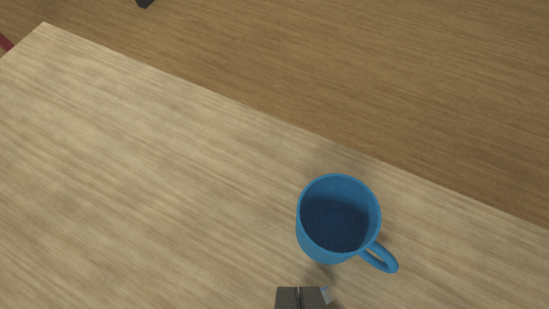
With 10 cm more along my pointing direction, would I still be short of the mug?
Yep.
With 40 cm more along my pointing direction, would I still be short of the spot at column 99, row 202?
Nope.
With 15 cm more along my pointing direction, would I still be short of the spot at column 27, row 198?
Yep.
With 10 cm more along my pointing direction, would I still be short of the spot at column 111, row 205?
Yep.
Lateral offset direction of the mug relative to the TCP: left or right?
Right.
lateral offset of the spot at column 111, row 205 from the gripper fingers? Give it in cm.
Left by 23.1 cm.
